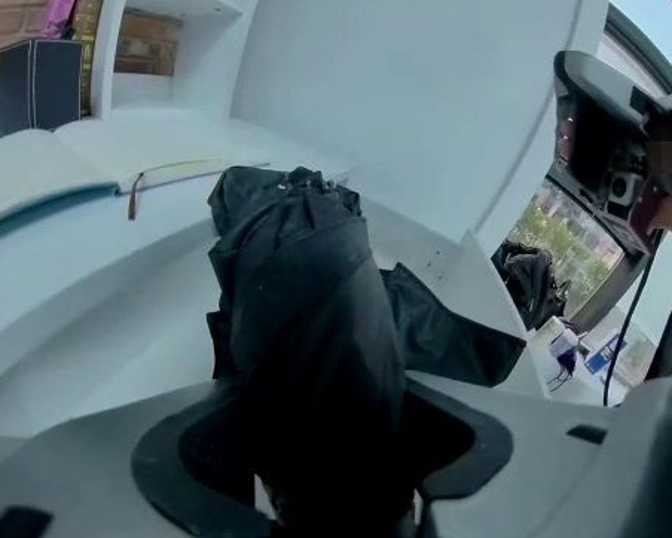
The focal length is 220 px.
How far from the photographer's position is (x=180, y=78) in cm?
41.0

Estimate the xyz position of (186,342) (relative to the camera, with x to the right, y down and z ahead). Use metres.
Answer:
(-0.146, 0.074, 0.190)

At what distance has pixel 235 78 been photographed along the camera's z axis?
0.410 metres

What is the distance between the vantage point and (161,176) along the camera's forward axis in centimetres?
11.4

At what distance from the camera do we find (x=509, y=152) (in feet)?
1.857

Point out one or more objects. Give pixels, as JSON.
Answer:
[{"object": "umbrella", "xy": [295, 289]}]

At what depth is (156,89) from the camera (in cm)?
40.2

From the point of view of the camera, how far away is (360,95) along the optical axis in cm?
62.2

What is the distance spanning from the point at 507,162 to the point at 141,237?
86.9cm

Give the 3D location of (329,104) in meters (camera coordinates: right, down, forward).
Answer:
(-0.016, -0.559, 0.662)

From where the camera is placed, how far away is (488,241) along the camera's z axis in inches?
27.99

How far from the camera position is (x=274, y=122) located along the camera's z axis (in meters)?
0.742

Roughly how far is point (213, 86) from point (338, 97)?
40.8cm

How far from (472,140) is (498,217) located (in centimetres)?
26.8

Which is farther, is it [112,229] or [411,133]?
[411,133]

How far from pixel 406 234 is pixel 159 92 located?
2.535 ft

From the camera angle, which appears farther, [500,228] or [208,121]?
[500,228]

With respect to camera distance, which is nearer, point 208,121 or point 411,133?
point 208,121
